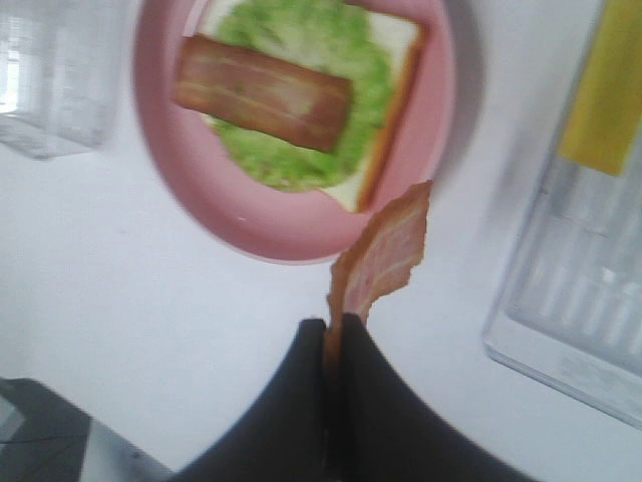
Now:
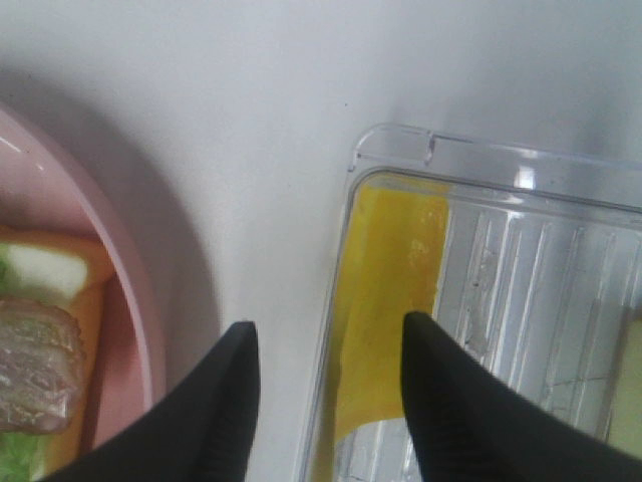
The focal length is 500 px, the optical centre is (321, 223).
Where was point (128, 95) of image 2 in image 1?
out of view
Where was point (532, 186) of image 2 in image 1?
out of view
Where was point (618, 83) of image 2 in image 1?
out of view
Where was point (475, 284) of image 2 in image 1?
out of view
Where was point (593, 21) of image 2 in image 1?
out of view
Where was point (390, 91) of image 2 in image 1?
out of view
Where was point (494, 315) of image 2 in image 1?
out of view
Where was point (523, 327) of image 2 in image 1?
out of view
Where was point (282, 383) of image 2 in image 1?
[527, 145]
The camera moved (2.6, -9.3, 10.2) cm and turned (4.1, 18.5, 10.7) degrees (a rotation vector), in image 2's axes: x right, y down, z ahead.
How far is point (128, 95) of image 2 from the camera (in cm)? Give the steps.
Same point in image 1: out of view, so can't triangulate
Depth ≈ 18.3 cm
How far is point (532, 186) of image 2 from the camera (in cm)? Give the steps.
Same point in image 1: out of view, so can't triangulate
Depth ≈ 17.9 cm
